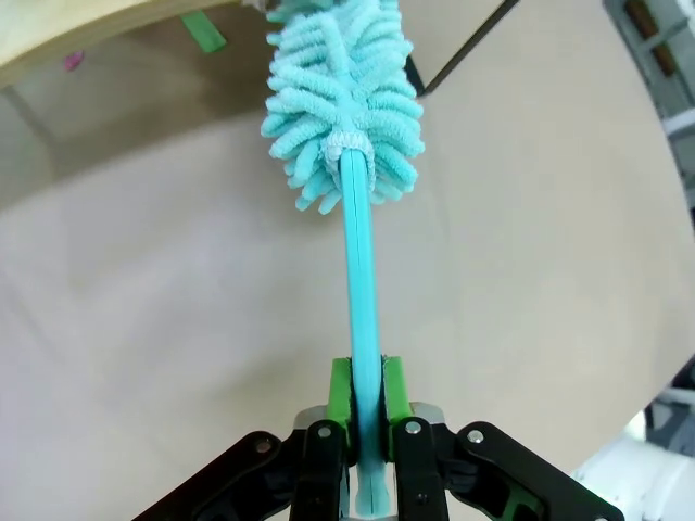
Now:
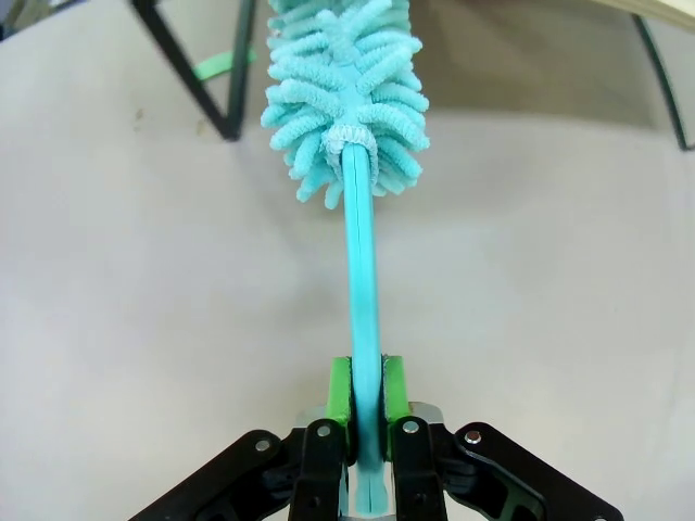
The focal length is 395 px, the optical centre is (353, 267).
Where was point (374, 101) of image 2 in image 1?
moved
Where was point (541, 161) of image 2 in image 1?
[226, 169]
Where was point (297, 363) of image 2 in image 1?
[63, 418]
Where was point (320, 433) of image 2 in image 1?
on the gripper
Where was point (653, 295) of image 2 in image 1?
[397, 267]
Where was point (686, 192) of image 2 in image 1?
[431, 141]
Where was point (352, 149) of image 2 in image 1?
moved
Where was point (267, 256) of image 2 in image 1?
[17, 334]
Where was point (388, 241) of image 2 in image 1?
[95, 295]
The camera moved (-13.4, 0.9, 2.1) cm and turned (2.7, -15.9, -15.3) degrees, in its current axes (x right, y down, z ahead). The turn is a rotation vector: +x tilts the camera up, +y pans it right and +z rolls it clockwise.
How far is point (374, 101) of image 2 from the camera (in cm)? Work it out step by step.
Same point in image 1: it moved, so can't triangulate
Depth by eye ≈ 14.1 cm
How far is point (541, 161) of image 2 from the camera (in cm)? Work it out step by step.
Same point in image 1: (226, 169)
Lens distortion: too large to triangulate
Depth by eye ≈ 26.4 cm
